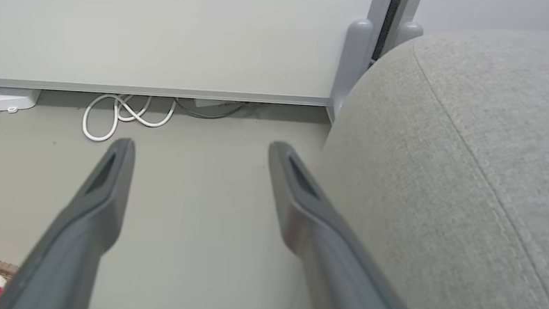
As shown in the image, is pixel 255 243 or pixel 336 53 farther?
pixel 336 53

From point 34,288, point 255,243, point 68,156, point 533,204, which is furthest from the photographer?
point 68,156

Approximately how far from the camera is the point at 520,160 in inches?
8.19

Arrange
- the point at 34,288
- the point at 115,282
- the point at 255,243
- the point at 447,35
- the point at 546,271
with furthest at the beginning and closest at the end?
the point at 255,243
the point at 115,282
the point at 447,35
the point at 546,271
the point at 34,288

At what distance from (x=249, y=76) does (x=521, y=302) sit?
0.57 m

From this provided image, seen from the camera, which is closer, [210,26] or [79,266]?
[79,266]

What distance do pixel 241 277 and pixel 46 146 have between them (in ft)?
1.54

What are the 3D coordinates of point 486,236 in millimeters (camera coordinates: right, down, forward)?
(102, 40, 189)

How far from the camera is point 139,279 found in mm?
471

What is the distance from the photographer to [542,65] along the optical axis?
0.887 feet

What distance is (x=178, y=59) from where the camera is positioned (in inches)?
24.77

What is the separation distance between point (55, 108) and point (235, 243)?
1.730 feet

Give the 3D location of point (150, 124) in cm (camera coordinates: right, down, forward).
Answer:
(-26.8, -6.3, 70.3)

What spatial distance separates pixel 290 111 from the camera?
31.58 inches

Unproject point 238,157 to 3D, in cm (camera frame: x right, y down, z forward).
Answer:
(-7.3, 0.6, 67.4)

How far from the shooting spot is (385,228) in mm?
250

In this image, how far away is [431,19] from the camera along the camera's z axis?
610mm

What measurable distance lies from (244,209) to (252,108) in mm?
285

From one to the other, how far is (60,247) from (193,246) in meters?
0.48

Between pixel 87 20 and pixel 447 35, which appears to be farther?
pixel 87 20

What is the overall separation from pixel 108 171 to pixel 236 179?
0.55m

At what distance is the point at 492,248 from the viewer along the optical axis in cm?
18.3

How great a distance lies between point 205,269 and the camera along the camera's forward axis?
1.645ft
